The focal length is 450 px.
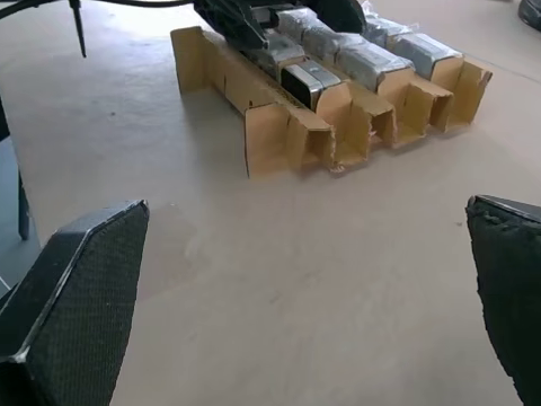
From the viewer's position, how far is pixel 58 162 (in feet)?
0.974

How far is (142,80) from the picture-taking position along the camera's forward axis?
0.392 meters

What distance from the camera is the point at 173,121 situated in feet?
1.099

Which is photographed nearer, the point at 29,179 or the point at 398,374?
the point at 398,374

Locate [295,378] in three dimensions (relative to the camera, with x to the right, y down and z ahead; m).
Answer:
(0.010, 0.067, 0.174)

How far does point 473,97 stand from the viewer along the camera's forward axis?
306 mm

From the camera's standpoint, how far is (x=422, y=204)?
0.251 metres

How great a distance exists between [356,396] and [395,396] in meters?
0.014

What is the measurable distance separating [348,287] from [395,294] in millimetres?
21

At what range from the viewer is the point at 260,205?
10.07 inches

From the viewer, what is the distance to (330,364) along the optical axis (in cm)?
17.8

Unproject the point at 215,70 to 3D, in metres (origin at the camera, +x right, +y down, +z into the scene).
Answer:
(-0.044, -0.106, 0.351)

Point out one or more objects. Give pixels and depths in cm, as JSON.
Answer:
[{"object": "tray", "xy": [292, 137], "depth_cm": 27.2}]

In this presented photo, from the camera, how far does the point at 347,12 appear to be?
316 mm

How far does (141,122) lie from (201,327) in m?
0.195

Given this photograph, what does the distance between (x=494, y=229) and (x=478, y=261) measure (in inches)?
0.41

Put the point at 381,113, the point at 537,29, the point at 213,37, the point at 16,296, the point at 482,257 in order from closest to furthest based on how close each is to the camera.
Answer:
1. the point at 16,296
2. the point at 482,257
3. the point at 381,113
4. the point at 213,37
5. the point at 537,29

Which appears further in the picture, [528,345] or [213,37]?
[213,37]
